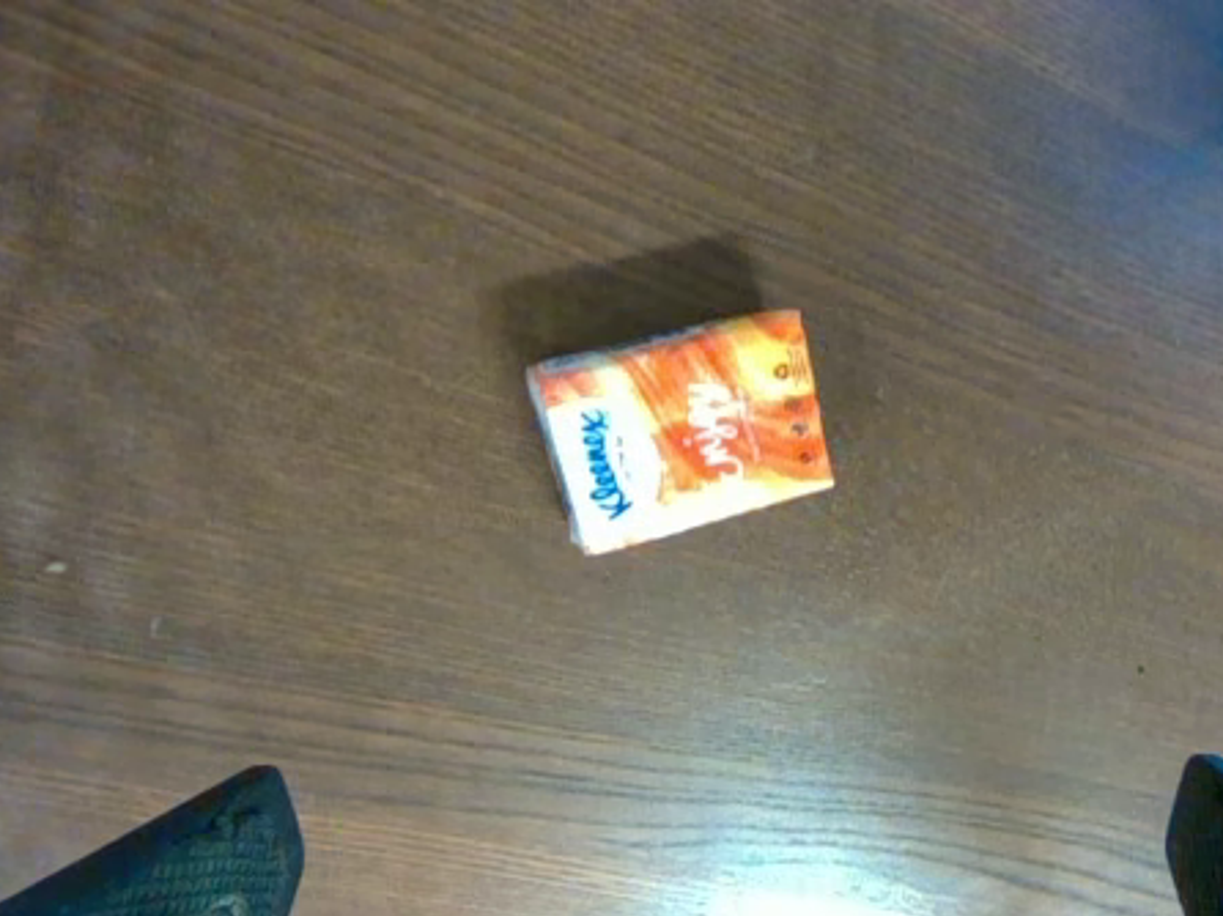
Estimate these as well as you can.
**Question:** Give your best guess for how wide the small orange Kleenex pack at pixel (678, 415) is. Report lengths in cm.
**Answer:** 5.1 centimetres.

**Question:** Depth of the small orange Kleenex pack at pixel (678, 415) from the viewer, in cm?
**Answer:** 24.0 centimetres.

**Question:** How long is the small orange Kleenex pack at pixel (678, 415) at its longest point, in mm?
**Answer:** 73 millimetres.

